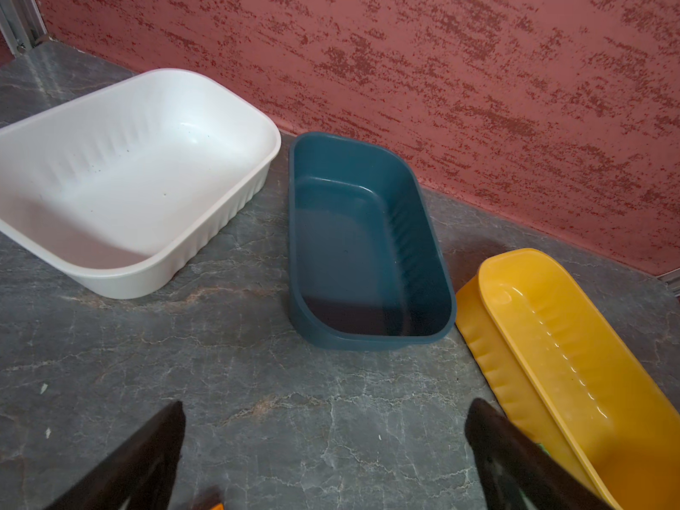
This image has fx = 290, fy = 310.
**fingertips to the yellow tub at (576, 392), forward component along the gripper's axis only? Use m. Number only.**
0.176

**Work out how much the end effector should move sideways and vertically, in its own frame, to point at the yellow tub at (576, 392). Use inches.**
right 12.2, down 8.3

